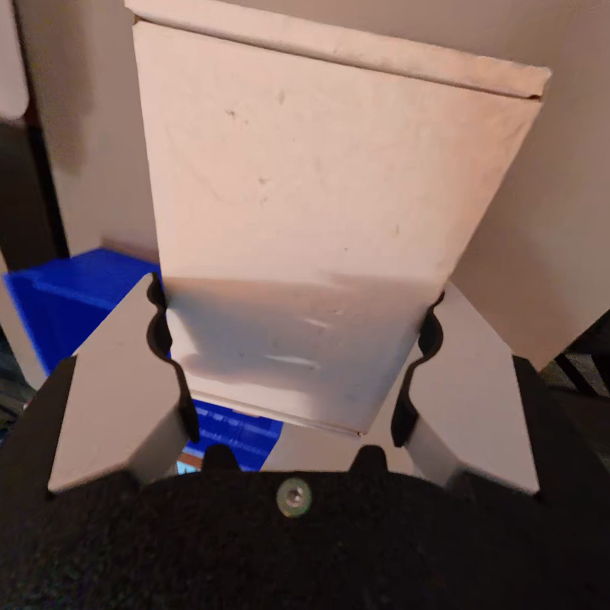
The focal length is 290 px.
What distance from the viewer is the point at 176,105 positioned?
79 millimetres

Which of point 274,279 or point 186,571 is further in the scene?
point 274,279

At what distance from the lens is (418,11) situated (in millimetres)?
193

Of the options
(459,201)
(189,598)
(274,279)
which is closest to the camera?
(189,598)

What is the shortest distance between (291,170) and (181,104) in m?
0.035

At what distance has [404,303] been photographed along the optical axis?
0.107 m

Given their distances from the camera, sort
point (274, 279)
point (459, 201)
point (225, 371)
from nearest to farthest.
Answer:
point (459, 201) → point (274, 279) → point (225, 371)

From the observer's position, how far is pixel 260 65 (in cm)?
7.2

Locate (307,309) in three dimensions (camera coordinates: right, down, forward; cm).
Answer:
(0.1, 0.1, 11.4)

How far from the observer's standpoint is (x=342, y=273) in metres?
0.104

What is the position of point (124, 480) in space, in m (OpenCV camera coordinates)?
(-0.035, 0.034, 0.057)

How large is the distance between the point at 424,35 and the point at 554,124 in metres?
0.113

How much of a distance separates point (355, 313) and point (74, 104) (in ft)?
1.141

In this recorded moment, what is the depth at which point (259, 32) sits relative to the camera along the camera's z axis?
0.068 meters

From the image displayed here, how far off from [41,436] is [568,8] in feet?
1.075

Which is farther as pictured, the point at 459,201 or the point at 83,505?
the point at 459,201

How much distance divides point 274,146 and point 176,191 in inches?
1.42

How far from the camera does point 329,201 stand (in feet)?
0.295

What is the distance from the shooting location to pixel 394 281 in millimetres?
103

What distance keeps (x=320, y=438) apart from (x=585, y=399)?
353 millimetres

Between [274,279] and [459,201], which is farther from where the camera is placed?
[274,279]

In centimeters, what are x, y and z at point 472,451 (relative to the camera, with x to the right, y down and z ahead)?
(3.5, 3.0, 6.3)

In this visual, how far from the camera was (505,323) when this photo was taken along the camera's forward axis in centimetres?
30.5
